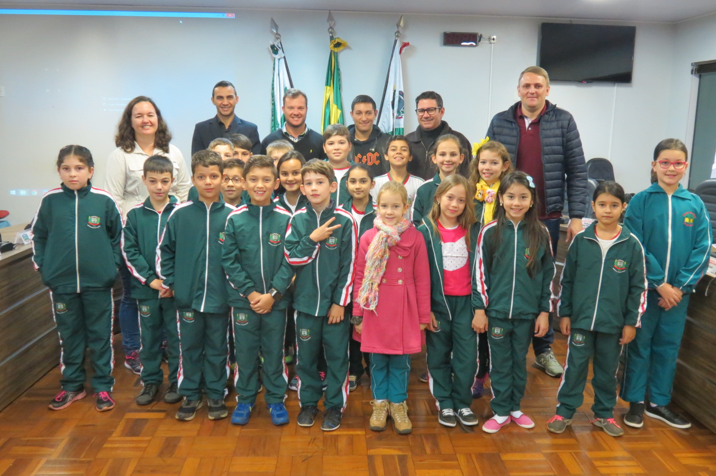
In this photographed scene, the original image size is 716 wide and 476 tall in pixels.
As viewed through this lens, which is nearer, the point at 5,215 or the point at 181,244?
the point at 181,244

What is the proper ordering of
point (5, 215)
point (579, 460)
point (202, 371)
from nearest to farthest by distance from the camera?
point (579, 460) < point (202, 371) < point (5, 215)

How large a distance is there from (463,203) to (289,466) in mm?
1335

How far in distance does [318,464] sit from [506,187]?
1425 millimetres

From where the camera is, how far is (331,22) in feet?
17.0

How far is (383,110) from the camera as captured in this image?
17.6 ft

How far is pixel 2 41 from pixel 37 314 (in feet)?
12.1

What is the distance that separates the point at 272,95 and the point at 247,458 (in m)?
4.03

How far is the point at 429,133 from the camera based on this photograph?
10.1ft

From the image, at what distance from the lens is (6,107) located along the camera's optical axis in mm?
5286

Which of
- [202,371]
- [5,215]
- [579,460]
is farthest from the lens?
[5,215]

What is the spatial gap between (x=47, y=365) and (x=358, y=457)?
80.5 inches

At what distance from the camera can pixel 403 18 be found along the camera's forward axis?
525cm

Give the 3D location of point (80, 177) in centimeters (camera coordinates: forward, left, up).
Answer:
(246, 132, 29)

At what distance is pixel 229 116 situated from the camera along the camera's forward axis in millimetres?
3433

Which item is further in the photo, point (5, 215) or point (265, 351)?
point (5, 215)

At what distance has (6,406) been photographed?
2608mm

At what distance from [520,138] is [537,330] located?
1144 mm

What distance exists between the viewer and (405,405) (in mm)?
2465

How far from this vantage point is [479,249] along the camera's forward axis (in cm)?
230

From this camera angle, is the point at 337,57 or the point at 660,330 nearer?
the point at 660,330

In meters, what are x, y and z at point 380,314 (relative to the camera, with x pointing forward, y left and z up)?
(2.27, -0.10, -0.34)

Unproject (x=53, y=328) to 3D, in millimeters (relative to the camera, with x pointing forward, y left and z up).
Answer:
(3107, 1836, -544)
